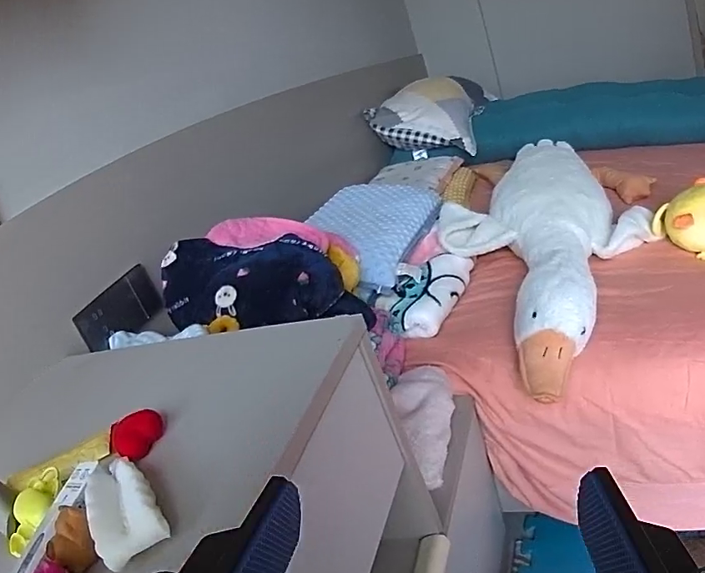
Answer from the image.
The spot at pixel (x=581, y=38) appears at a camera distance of 243.3 cm.
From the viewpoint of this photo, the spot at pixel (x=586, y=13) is 235.4 cm away.
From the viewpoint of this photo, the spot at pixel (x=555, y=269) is 78.9 cm away.
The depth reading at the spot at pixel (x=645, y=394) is 68.8 cm.
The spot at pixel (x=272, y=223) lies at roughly 87.5 cm from the camera.
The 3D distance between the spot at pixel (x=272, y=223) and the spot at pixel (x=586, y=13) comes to 248.2 cm.
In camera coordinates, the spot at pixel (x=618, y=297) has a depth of 82.7 cm.
